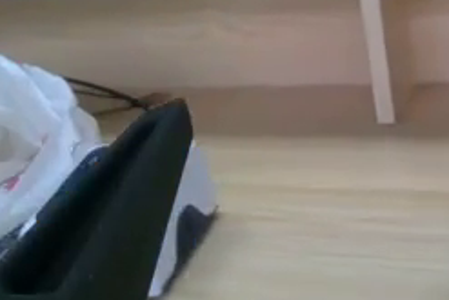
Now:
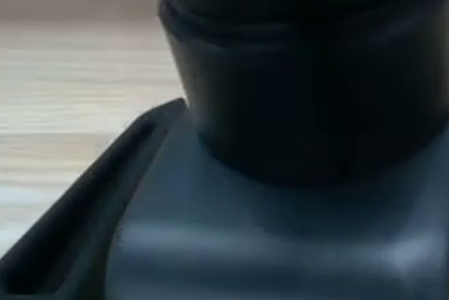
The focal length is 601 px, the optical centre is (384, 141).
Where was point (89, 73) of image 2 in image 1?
[407, 158]
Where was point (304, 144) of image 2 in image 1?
out of view
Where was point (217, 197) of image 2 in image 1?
out of view
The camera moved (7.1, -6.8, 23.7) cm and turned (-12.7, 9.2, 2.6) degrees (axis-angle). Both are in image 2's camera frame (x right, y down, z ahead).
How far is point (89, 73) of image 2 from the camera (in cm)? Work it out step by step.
Same point in image 1: (407, 158)
Lens distortion: small
Corrected for the turn = (407, 158) rotated by (12.7, -9.2, -2.6) degrees = (307, 24)
Disparity in x = 307 − 89 = 218 px
Pixels from centre = 307 − 384 = -77 px
Depth = (focal length × move right − pixels from centre × move ahead) / disparity = (601 × 7.1 − (-77) × 23.7) / 218 = (4267.1 − (-1824.9)) / 218 = 6092 / 218 = 27.9 cm
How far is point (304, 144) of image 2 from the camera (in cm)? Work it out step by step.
Same point in image 1: out of view, so can't triangulate
Depth ≈ 6.5 cm
